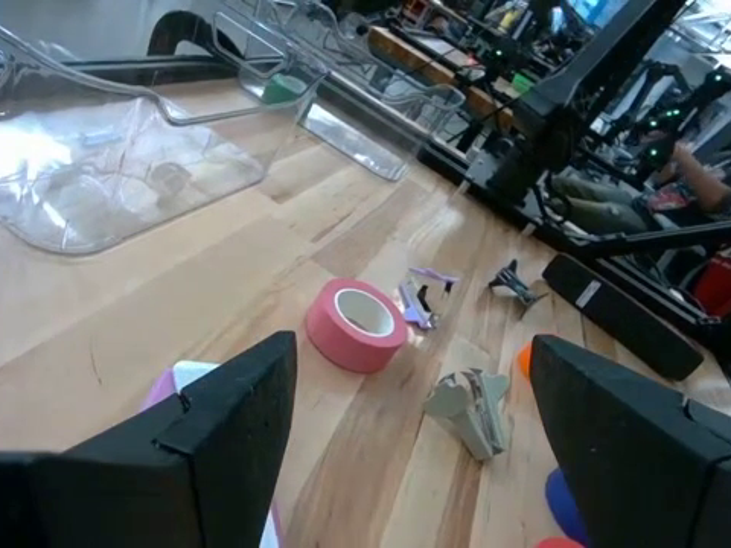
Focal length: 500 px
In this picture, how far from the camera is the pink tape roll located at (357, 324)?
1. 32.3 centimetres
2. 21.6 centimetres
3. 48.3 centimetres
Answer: 1
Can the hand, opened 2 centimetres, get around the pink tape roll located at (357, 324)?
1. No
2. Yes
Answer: 1
